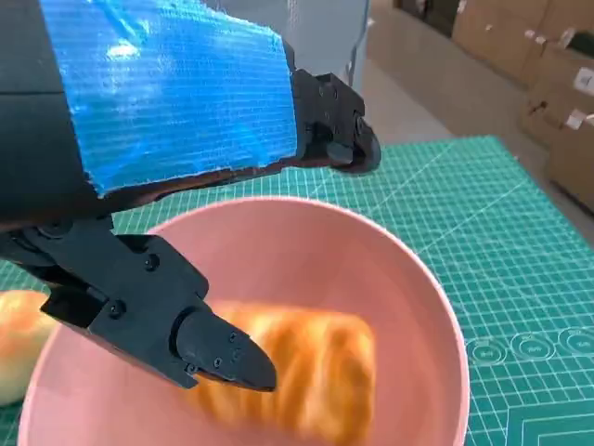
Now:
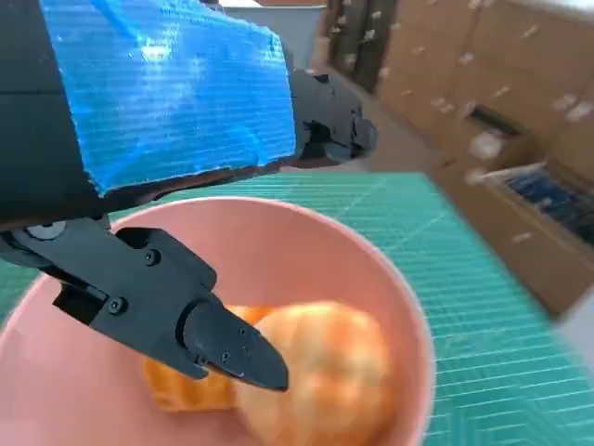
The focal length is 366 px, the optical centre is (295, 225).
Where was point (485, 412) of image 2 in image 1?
[561, 431]
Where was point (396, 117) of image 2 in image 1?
[475, 60]
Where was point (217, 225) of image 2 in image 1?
[245, 228]
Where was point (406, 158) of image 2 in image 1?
[487, 106]
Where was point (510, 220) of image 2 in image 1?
out of view
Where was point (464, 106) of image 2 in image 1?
[560, 36]
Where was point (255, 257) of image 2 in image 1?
[289, 258]
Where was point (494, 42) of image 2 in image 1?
out of view
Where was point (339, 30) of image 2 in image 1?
out of view
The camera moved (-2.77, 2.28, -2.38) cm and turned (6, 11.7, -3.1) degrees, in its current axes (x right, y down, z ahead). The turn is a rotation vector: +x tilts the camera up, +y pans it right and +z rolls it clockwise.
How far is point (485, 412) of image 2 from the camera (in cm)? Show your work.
Same point in image 1: (561, 431)
Lens distortion: small
Without the rotation = (561, 431) rotated by (-6, -11.7, 3.1) degrees = (462, 469)
Parallax in y = 469 - 412 = 57 px
Pixels from centre = 469 - 225 = 244 px
Depth = (focal length * move down - pixels from centre * move ahead) / parallax = (366 * 2.28 - 244 * (-2.38)) / 57 = (834.48 - (-580.72)) / 57 = 1415.2 / 57 = 24.8 cm
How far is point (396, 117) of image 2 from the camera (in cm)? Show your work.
Same point in image 1: (475, 60)
Lens distortion: small
Without the rotation = (475, 60) rotated by (-6, -11.7, 3.1) degrees = (391, 121)
Parallax in x = 391 - 396 = -5 px, too small to triangulate
Estimated depth ≈ 214.8 cm
